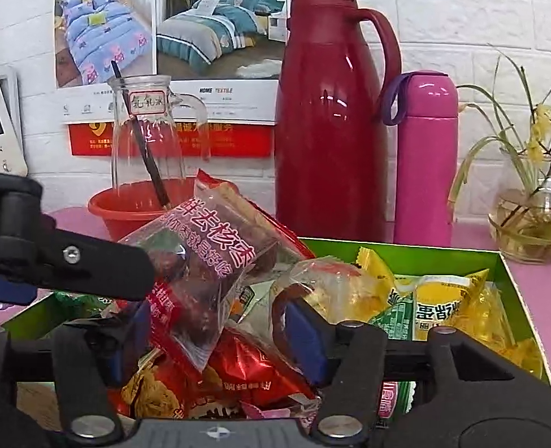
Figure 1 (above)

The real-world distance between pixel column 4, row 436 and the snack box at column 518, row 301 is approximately 248 mm.
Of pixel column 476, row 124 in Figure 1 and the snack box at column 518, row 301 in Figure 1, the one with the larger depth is pixel column 476, row 124 in Figure 1.
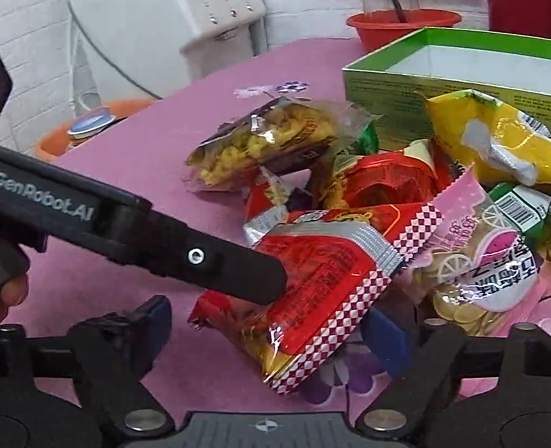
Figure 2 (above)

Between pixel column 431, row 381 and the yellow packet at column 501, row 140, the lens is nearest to pixel column 431, row 381.
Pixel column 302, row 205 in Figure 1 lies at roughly 477 mm from the camera.
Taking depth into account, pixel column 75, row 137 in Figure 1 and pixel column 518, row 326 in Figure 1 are 682 mm apart.
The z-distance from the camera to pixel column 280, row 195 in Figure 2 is 243 mm.
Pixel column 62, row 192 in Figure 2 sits 106 mm from the camera.
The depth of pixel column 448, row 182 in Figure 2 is 225 mm.
